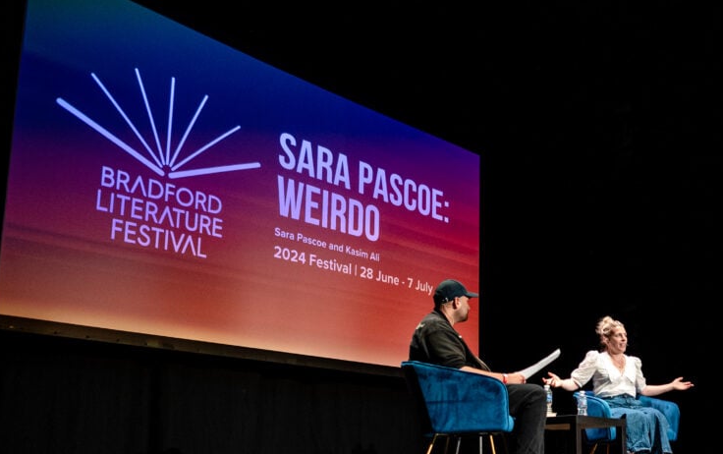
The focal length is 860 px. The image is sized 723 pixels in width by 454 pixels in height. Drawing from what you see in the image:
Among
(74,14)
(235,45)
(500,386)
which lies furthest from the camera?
(235,45)

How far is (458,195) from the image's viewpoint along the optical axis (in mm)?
6943

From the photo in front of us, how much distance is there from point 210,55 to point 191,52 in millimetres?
145

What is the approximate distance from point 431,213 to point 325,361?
1.59 meters

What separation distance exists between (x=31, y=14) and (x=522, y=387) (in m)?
3.11

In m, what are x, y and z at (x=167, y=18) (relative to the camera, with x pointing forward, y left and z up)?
(5.14, 1.15, 1.23)

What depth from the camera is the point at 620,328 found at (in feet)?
17.5

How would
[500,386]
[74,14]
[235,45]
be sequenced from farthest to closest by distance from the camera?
[235,45]
[74,14]
[500,386]

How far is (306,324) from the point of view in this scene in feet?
18.1

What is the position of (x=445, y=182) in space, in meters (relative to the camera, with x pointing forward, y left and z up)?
(6.83, -0.66, 0.35)

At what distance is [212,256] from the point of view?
5.07 m

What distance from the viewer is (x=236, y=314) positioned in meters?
5.15

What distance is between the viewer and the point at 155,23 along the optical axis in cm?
508

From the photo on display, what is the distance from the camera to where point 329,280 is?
570 centimetres

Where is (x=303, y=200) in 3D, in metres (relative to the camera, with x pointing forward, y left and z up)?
(5.62, 0.38, 0.17)

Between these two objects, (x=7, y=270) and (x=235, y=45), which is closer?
(x=7, y=270)

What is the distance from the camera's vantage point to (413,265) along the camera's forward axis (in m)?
6.34

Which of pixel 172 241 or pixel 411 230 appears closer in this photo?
pixel 172 241

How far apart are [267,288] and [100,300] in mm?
1116

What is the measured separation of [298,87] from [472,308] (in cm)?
223

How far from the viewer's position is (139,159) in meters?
4.83

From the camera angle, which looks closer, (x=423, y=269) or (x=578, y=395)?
(x=578, y=395)

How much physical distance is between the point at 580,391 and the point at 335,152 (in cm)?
226
